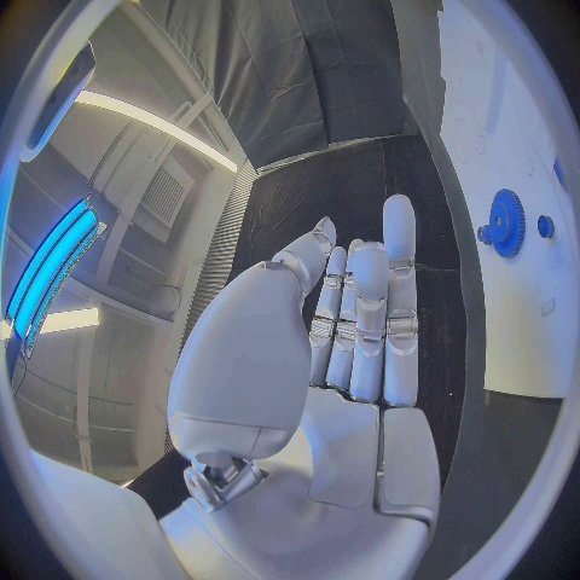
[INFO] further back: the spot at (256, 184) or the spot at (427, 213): the spot at (256, 184)
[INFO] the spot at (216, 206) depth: 1.48 metres
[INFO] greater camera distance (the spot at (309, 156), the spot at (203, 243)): the spot at (203, 243)
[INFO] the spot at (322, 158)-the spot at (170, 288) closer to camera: the spot at (322, 158)
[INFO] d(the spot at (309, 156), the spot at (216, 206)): 0.99 metres
